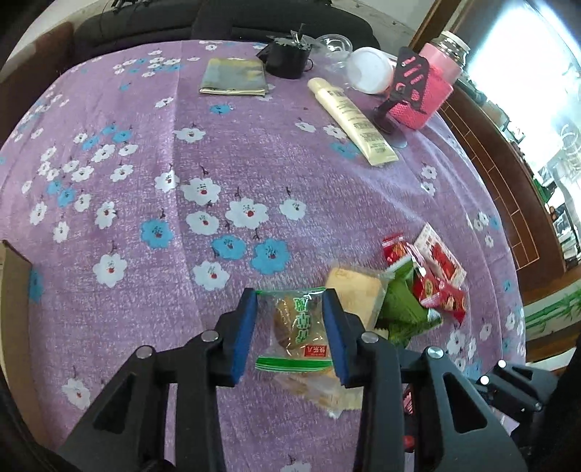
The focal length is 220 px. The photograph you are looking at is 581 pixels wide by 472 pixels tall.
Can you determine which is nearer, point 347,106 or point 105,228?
point 105,228

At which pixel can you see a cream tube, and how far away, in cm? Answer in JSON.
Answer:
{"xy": [350, 121], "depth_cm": 21.1}

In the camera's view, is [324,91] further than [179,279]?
Yes

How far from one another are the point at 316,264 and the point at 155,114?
0.210 metres

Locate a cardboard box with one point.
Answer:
(15, 286)

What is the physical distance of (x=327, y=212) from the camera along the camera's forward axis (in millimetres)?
168

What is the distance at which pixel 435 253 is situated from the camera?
0.167m

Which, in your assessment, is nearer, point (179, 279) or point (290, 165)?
point (179, 279)

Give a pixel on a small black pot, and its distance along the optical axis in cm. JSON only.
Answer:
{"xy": [287, 60], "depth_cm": 23.4}

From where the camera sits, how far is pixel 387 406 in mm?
44

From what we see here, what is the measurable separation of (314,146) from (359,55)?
0.217m

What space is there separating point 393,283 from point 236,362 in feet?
0.341

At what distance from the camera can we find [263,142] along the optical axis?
7.16 inches

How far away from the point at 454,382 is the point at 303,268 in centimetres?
11.1

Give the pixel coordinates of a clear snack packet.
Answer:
(294, 328)

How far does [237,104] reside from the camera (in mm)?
202

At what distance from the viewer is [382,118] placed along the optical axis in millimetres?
264

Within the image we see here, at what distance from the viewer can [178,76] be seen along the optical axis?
0.208 metres

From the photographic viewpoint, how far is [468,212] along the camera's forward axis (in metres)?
0.225

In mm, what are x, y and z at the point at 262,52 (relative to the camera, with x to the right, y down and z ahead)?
(-40, -286, 250)

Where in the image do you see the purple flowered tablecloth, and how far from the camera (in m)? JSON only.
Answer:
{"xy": [145, 153], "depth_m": 0.148}

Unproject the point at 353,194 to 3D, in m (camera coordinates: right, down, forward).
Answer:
(0.055, -0.039, 0.182)

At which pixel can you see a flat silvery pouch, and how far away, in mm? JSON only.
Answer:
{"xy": [232, 77], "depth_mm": 217}
